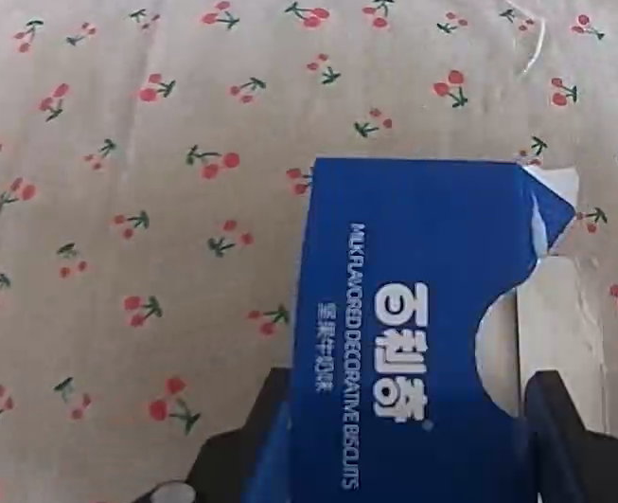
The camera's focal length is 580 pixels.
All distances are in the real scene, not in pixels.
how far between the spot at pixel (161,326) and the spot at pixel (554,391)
12.1 centimetres
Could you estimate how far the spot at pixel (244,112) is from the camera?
20.7 centimetres
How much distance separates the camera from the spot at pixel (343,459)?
10.2 centimetres
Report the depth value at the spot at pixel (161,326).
17.7 centimetres
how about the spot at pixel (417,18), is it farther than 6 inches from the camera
Yes
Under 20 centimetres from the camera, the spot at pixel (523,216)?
Yes
